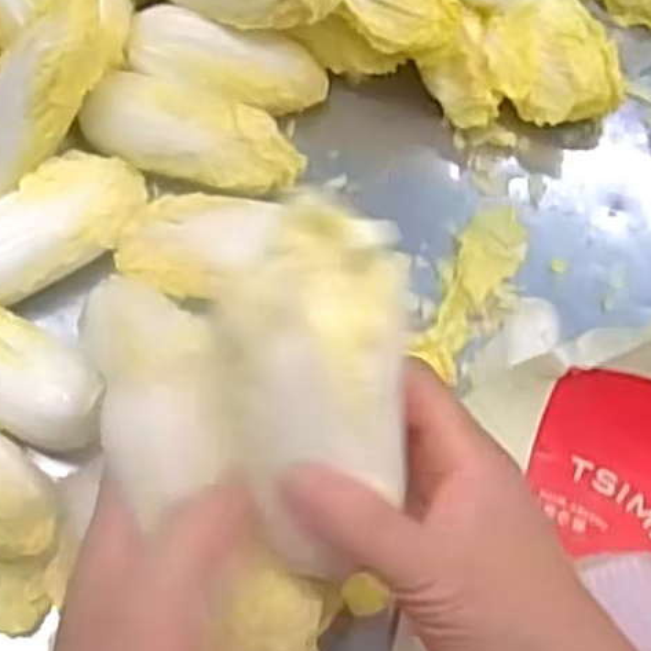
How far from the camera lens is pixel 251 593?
33.2 cm

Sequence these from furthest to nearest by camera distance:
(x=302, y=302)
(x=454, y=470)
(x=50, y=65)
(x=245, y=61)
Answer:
(x=245, y=61) → (x=50, y=65) → (x=454, y=470) → (x=302, y=302)

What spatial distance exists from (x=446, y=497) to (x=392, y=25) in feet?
0.944

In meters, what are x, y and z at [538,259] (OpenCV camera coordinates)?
(0.116, -0.036, 0.554)

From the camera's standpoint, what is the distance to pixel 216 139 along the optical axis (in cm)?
52.3

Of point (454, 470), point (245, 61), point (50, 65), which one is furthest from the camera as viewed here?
point (245, 61)

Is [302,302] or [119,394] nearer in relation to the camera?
[302,302]

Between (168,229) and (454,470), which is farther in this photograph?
(168,229)

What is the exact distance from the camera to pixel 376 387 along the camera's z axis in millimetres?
302

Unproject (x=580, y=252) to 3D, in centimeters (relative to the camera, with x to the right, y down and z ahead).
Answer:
(13.9, -4.0, 55.5)

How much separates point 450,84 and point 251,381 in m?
0.310

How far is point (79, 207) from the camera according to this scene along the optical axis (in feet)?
1.695

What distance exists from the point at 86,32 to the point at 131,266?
0.117m

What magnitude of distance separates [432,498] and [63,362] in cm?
23.7

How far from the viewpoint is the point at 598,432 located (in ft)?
1.614

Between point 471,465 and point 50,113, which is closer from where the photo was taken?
point 471,465

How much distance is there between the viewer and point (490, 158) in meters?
0.574

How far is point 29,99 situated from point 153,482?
247 millimetres

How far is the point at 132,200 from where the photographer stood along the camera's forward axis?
21.05 inches

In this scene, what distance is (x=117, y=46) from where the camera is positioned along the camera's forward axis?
0.545 meters

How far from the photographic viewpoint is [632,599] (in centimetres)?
44.4

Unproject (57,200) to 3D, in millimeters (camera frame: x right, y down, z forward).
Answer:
(-137, -64, 512)

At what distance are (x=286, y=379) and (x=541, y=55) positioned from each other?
0.328 metres
